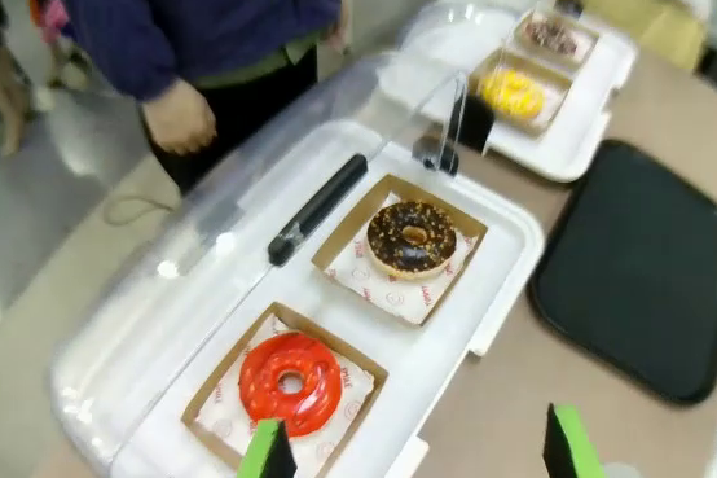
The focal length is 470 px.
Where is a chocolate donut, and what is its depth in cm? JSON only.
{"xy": [412, 236], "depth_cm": 49.2}
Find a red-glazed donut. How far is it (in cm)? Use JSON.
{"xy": [285, 354], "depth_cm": 40.1}
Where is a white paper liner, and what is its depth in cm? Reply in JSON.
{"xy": [221, 415], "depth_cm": 40.3}
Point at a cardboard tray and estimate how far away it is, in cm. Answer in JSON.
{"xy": [287, 315], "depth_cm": 43.5}
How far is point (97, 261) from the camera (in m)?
1.536
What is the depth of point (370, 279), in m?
0.483
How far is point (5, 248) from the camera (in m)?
1.545
